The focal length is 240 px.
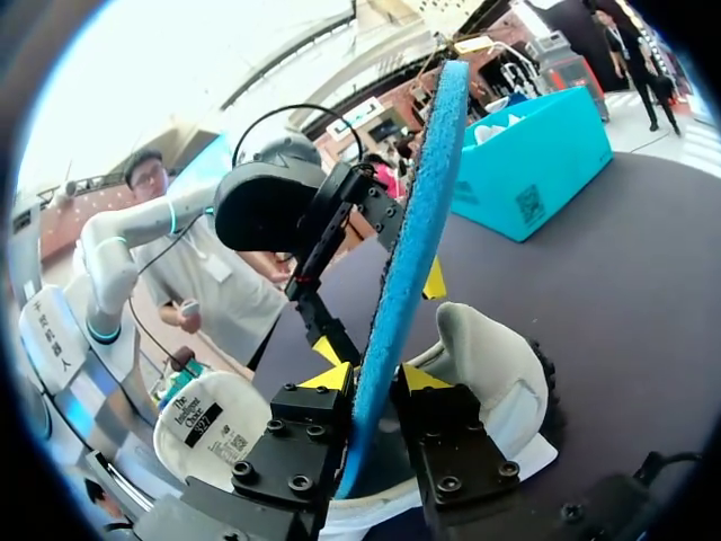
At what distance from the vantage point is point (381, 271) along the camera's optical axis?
0.53 meters

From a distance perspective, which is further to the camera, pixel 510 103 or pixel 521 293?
pixel 510 103

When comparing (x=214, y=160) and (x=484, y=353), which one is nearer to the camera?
(x=484, y=353)

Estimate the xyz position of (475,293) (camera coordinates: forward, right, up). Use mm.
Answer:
(270, 121, -20)

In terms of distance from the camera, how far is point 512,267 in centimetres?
25.6

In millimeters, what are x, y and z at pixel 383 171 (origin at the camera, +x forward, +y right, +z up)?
(3302, 112, 1576)

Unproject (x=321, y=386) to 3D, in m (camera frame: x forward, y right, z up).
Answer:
(0.081, -0.021, -0.041)

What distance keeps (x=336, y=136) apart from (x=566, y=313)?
25.722ft

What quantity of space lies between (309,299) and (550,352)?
21.1 cm

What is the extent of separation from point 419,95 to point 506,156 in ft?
24.03

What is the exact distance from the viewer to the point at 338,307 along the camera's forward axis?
525mm

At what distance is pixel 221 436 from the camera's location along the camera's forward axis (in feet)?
0.33

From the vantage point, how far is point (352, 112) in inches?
224.59

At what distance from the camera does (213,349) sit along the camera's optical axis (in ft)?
8.11

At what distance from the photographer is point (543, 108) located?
0.642 ft

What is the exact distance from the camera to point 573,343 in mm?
137

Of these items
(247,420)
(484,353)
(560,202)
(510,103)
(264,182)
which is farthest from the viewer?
(510,103)

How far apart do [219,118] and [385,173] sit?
4627mm

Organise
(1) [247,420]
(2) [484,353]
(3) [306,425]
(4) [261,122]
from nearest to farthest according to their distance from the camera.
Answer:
1. (3) [306,425]
2. (2) [484,353]
3. (1) [247,420]
4. (4) [261,122]

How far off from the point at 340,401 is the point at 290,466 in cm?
3.4

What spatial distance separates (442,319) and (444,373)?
4.3 cm

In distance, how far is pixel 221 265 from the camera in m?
0.76

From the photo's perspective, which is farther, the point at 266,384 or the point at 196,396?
the point at 266,384
